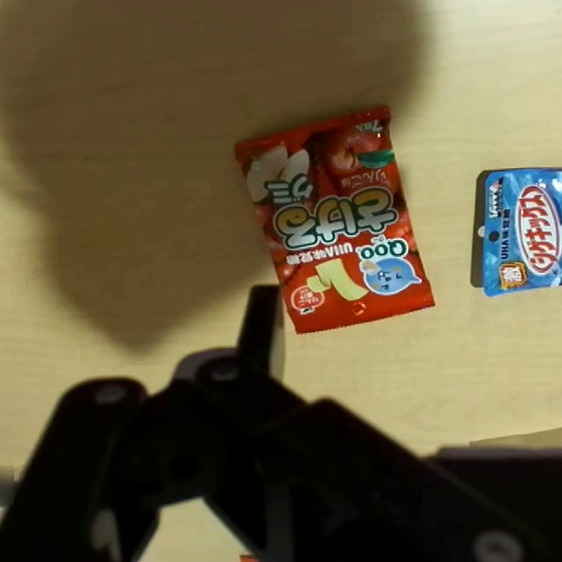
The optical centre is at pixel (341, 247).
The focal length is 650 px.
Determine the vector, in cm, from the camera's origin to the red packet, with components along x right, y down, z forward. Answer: (-0.5, -1.6, 41.7)
